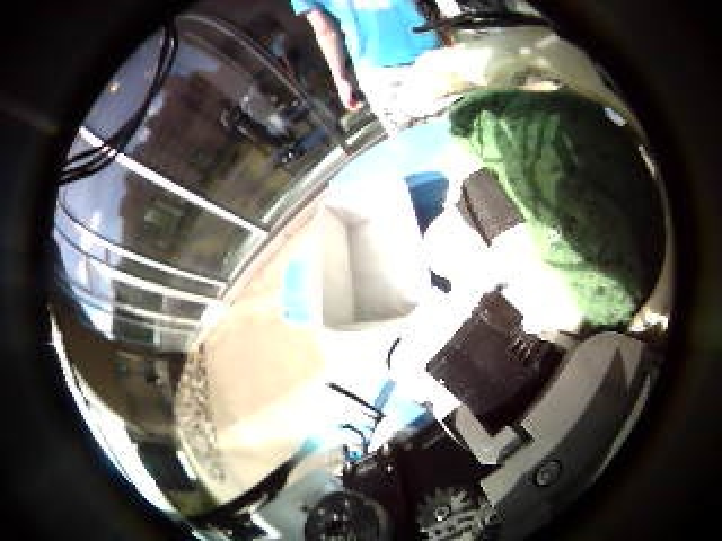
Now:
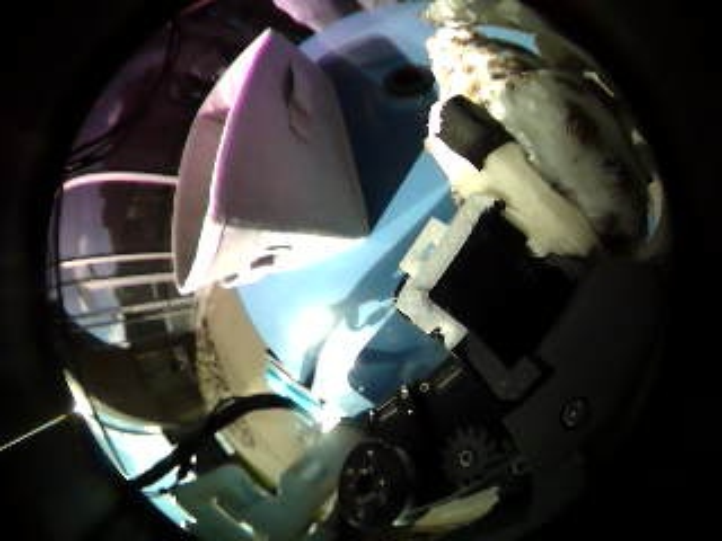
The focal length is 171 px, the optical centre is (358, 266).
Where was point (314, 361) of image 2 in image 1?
[391, 386]
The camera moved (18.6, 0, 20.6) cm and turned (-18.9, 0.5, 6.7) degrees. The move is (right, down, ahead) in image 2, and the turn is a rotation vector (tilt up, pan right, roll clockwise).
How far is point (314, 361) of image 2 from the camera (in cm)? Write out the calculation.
In image 1: (391, 386)
Lens distortion: too large to triangulate
Estimated depth ≈ 26.3 cm
